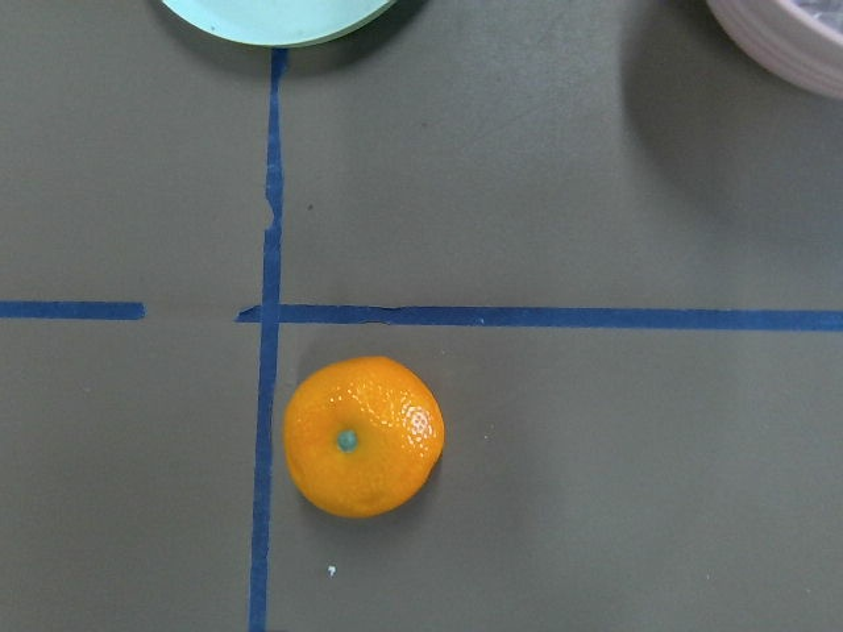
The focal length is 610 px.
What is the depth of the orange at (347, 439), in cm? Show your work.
Real span ~ 7.2 cm
Opposite edges: (286, 455), (440, 417)
Apparent span = sqrt((440 - 286)**2 + (455 - 417)**2) = 159 px
Distance from the camera = focal length * real span / apparent span = 610 * 7.2 / 159 = 27.6 cm
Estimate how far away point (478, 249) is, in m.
0.32
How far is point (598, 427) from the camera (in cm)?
30.6
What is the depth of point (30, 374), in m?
0.34
